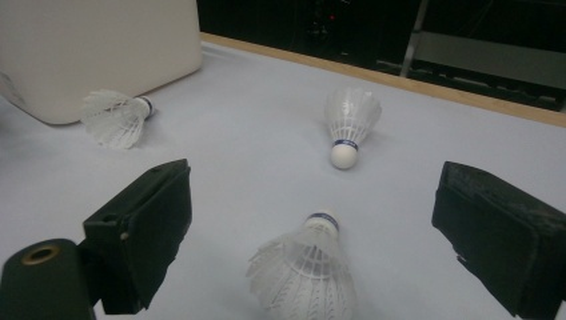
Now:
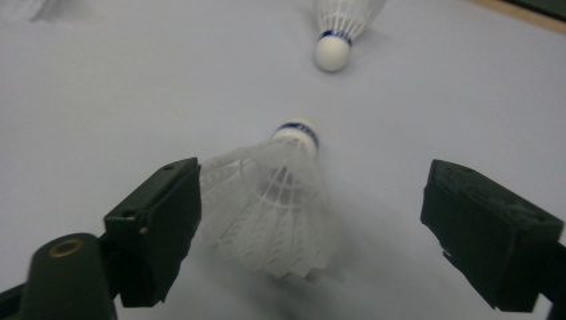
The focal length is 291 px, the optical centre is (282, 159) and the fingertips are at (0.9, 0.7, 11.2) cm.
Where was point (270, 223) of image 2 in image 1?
[307, 290]
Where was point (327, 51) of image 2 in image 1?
[340, 154]
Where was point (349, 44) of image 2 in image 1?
[355, 148]
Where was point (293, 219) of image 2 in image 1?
[324, 286]
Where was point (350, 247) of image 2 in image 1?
[371, 309]
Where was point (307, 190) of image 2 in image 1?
[333, 263]
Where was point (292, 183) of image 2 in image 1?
[322, 258]
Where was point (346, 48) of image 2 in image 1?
[354, 151]
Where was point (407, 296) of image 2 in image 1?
out of view
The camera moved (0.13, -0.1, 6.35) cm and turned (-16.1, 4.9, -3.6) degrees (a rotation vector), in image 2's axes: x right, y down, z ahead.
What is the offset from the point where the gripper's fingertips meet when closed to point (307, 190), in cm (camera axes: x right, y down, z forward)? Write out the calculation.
Match in image 1: (333, 263)
Lens distortion: small, but there's too little parallax to triangulate reliably
Depth by eye ≈ 15.9 cm
Right of the camera = (x − centre x) × depth ÷ focal length = (307 − 282) × 15.9 ÷ 291 = 1.4 cm
Down from the camera = (y − centre y) × depth ÷ focal length = (190 − 159) × 15.9 ÷ 291 = 1.7 cm
From the fingertips = (right, down, depth) − fingertips = (1.4, 1.7, 15.9) − (0.9, 0.7, 11.2) = (0.5, 1.0, 4.7) cm
Between the fingers? no
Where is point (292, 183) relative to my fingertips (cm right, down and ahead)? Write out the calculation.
Match in image 1: (322, 258)
Lens distortion: small
Corrected for the turn = (322, 258) rotated by (16.1, -4.9, 3.6) degrees = (292, 174)
Shift in y = 174 − 183 = -9 px, too small to triangulate
Depth by eye ≈ 15.6 cm
Right of the camera = (x − centre x) × depth ÷ focal length = (292 − 282) × 15.6 ÷ 291 = 0.5 cm
Down from the camera = (y − centre y) × depth ÷ focal length = (183 − 159) × 15.6 ÷ 291 = 1.3 cm
From the fingertips = (right, down, depth) − fingertips = (0.5, 1.3, 15.6) − (0.9, 0.7, 11.2) = (-0.4, 0.6, 4.4) cm
Between the fingers? no
